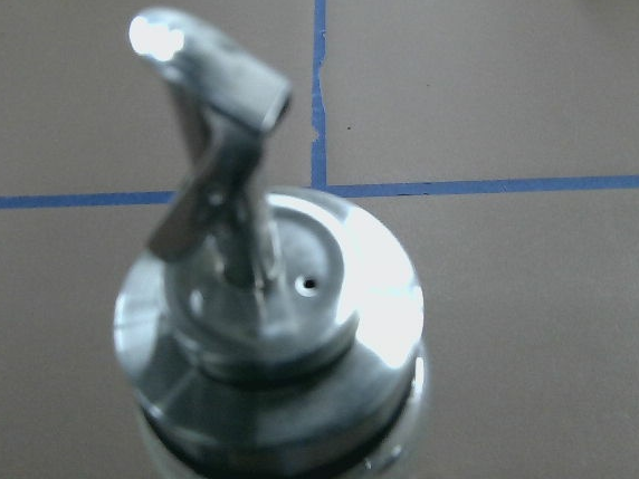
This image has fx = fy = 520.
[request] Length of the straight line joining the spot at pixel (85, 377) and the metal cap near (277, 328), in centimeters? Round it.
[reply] 17
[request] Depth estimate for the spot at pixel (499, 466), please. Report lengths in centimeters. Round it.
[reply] 22
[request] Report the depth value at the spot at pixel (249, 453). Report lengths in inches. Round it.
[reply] 5
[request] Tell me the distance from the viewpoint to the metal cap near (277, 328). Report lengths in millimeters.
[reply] 134
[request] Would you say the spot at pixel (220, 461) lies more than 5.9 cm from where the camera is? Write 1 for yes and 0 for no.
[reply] 1
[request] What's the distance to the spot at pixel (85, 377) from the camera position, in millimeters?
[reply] 254
